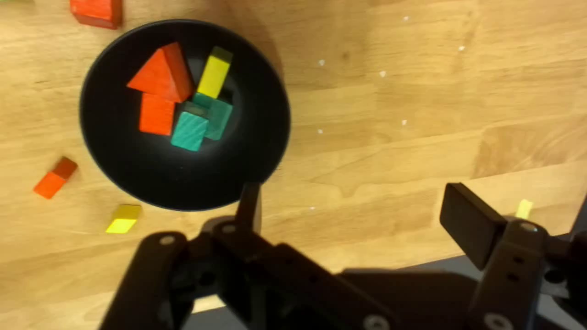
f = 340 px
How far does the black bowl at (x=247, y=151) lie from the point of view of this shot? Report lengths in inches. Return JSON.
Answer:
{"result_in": 14}
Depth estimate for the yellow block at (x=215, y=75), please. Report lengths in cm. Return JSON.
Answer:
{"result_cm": 30}
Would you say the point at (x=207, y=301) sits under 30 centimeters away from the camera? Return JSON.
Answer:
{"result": false}
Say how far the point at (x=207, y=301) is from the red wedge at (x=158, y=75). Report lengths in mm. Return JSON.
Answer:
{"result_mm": 330}
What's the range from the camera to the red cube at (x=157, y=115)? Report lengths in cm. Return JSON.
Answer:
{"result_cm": 30}
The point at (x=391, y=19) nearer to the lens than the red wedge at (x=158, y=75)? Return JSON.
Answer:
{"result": false}
